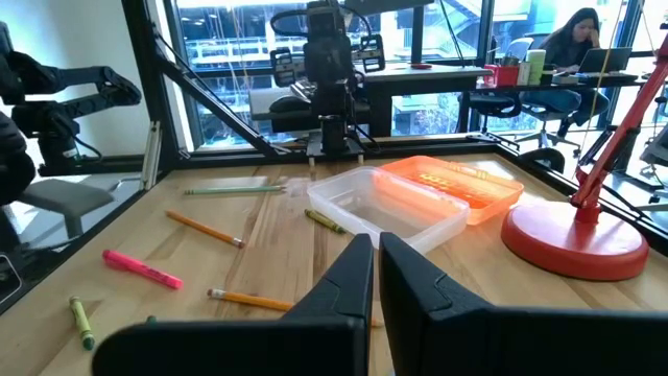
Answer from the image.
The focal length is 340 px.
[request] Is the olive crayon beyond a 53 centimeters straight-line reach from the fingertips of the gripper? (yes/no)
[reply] no
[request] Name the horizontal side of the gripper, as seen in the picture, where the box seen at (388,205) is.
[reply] right
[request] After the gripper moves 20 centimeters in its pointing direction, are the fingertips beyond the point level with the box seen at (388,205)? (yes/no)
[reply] no
